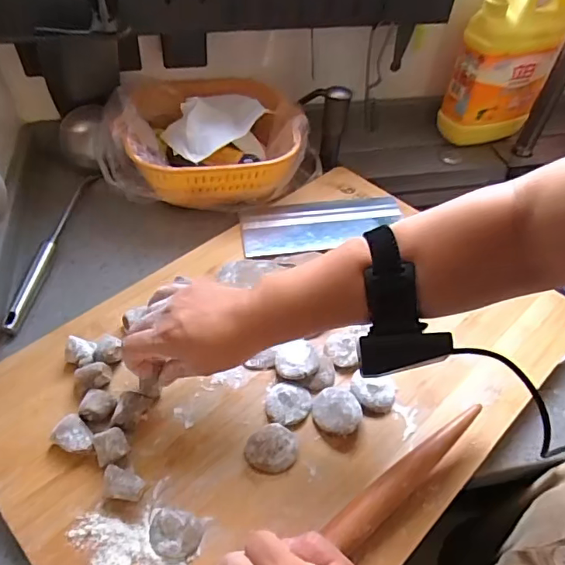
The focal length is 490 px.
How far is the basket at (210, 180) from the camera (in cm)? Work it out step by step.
Endpoints: (122, 143), (306, 143)
Actual span ≈ 25.5 cm
Span in the image = 306 − 122 = 184 px
Distance = focal length × actual span ÷ span in the image = 490 × 25.5 ÷ 184 = 67.9 cm
